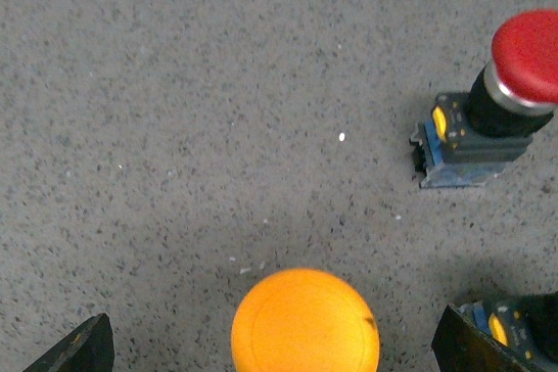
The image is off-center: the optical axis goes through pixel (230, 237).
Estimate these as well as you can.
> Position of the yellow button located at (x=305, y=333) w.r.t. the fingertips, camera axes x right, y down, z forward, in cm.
(0.8, 0.5, -0.1)
